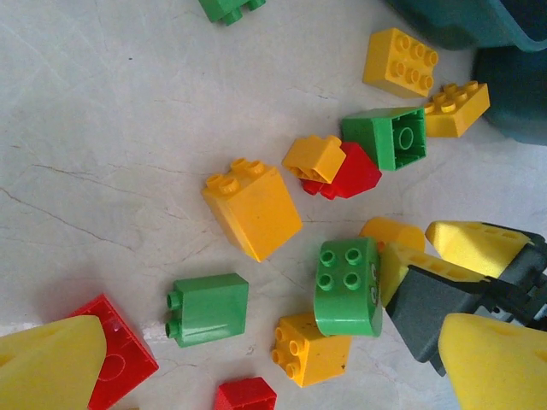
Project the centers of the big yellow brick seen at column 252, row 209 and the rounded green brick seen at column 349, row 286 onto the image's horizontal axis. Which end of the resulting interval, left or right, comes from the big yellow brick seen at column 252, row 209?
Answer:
Left.
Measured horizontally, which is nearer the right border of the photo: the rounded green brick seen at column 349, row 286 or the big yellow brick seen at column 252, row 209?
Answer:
The rounded green brick.
